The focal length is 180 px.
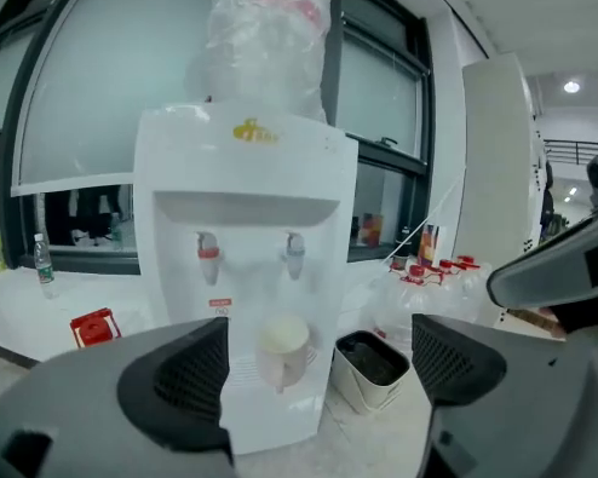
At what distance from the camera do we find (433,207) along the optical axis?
1.09 meters

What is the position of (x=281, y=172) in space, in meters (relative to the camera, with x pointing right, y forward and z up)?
(-0.022, 0.215, 0.081)

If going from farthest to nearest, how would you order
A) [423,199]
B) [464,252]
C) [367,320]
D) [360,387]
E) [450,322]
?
[423,199] → [464,252] → [367,320] → [360,387] → [450,322]

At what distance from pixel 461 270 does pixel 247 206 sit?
41.81 inches

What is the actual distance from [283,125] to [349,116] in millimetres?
917

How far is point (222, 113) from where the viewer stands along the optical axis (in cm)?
17.5

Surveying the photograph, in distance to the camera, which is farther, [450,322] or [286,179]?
[286,179]

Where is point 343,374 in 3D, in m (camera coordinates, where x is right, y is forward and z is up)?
(0.145, 0.554, -0.483)

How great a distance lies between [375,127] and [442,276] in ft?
3.03

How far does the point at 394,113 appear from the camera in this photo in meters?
0.97

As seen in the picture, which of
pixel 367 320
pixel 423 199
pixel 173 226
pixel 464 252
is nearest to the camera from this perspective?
pixel 173 226

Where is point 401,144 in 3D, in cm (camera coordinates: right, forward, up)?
(69.4, 105.5, 65.5)

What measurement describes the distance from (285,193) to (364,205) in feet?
4.14

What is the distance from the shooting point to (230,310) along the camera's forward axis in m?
0.27

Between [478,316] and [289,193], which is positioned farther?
[478,316]

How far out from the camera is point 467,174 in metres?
0.85

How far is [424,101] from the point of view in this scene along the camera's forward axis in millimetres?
983

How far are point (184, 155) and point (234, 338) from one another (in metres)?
0.27

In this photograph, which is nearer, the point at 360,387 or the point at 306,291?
the point at 306,291

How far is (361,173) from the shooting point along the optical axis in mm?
1193

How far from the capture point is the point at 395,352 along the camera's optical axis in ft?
1.88

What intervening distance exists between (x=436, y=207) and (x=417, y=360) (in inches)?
50.43

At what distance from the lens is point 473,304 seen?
720 mm
